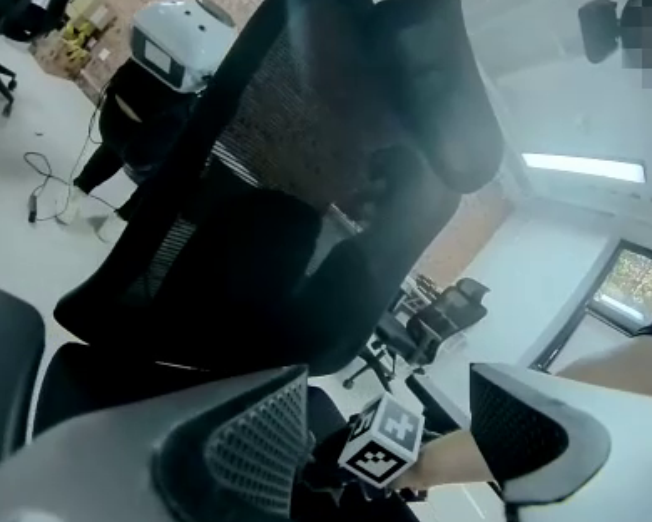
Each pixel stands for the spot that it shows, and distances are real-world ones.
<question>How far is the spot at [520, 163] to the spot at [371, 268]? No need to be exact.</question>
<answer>~3.2 metres.</answer>
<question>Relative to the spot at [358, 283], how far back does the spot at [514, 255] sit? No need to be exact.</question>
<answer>~2.1 metres.</answer>
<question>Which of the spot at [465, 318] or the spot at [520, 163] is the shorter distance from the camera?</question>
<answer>The spot at [465, 318].</answer>
